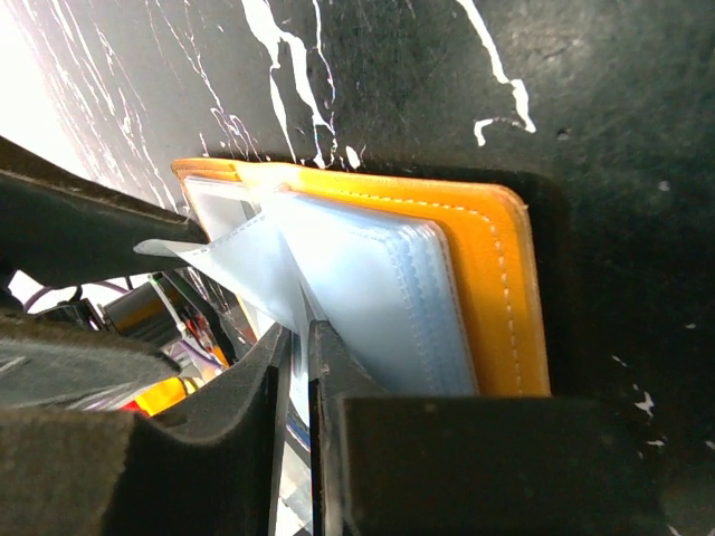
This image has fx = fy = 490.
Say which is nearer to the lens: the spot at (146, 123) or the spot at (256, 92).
spot at (256, 92)
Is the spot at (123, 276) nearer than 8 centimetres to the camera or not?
nope
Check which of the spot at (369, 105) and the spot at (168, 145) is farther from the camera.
spot at (168, 145)
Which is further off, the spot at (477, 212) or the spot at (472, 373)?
spot at (472, 373)
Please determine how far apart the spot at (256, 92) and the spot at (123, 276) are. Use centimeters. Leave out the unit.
8.2
